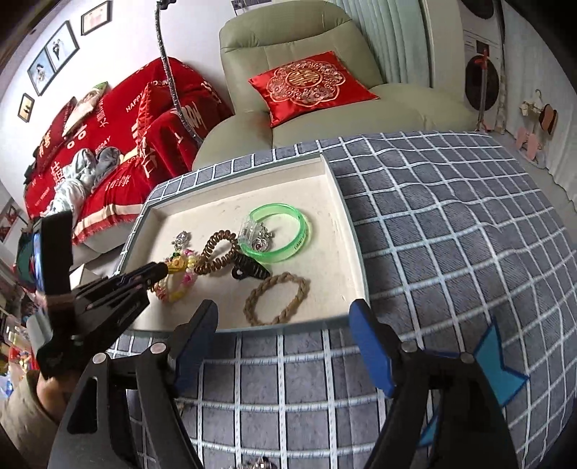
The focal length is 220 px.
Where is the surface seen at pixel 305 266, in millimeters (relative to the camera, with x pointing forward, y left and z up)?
(214, -23, -19)

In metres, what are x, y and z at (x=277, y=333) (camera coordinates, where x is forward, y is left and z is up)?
(0.170, 0.004, -0.070)

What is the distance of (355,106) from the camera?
0.608 m

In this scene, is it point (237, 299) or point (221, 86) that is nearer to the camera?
point (237, 299)

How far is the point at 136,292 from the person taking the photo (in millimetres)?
152

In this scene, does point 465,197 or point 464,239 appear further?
point 465,197

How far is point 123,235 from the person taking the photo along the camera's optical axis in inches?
39.55

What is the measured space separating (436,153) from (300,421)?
38.8 centimetres

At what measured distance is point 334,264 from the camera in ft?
0.679

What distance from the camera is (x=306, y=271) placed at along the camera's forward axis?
8.28 inches

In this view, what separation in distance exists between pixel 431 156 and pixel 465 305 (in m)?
0.237

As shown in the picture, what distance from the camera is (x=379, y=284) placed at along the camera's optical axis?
0.184 m

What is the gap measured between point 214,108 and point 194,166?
77.3 cm

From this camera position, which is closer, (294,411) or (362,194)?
(294,411)

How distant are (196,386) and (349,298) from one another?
0.540ft

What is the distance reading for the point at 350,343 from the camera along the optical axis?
16.1cm

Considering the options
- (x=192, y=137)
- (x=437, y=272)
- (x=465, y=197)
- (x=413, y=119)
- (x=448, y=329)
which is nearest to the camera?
(x=448, y=329)

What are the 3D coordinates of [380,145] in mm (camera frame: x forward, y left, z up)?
(301, -156, 160)

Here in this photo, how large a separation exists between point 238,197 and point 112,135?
1.495 metres

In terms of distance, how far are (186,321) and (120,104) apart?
5.210 feet

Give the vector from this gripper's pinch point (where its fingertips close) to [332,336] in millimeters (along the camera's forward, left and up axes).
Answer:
(40, -40, -38)

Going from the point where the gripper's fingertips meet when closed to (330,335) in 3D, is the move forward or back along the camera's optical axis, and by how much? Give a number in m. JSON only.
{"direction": "forward", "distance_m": 0.041}

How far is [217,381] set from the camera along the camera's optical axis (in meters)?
0.167

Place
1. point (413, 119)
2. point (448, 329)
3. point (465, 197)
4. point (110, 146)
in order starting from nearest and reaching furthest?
point (448, 329), point (465, 197), point (413, 119), point (110, 146)

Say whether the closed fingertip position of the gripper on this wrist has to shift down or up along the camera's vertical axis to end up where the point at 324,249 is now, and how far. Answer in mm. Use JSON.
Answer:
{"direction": "up", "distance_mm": 33}

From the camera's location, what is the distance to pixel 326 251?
21.8cm

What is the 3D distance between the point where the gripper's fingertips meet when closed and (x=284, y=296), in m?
0.071
